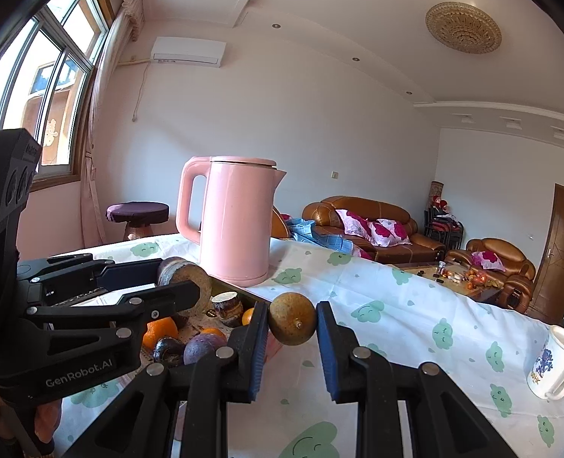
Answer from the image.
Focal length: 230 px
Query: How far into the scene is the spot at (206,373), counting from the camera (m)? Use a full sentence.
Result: The spot at (206,373) is at a depth of 0.063 m.
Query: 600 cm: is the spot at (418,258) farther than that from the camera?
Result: no
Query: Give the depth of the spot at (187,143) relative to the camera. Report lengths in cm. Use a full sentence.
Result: The z-distance from the camera to the spot at (187,143) is 217.3 cm.
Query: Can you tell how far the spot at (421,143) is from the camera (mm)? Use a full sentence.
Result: The z-distance from the camera to the spot at (421,143) is 3515 mm.
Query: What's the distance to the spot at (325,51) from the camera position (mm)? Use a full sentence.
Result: From where the picture was taken, the spot at (325,51) is about 2390 mm away.
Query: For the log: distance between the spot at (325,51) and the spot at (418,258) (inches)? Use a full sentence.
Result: The direct distance between the spot at (325,51) and the spot at (418,258) works out to 118.0 in.
